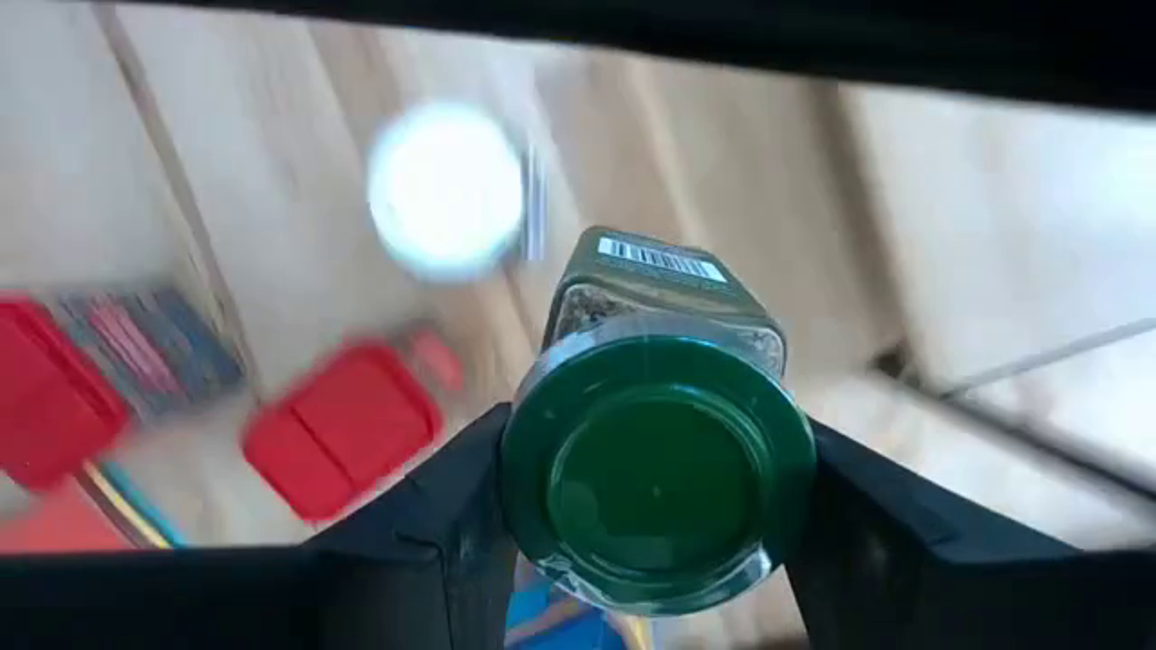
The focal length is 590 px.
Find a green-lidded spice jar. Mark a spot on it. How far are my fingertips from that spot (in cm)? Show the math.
Where the fingertips would meet: pixel (646, 427), depth ≈ 10.9 cm
Green-lidded spice jar: pixel (658, 473), depth ≈ 8.1 cm
Forward = object depth - fingertip depth = 8.1 - 10.9 = -2.8 cm
Right of the fingertips ≈ -0.1 cm
Down from the fingertips ≈ 0.2 cm
Distance = √(forward² + right² + down²) = √((-2.8)² + (-0.1)² + 0.2²) = 2.8 cm
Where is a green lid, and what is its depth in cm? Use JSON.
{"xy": [540, 450], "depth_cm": 8.2}
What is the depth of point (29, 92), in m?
0.267
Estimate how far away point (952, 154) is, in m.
0.230
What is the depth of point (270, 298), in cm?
27.9
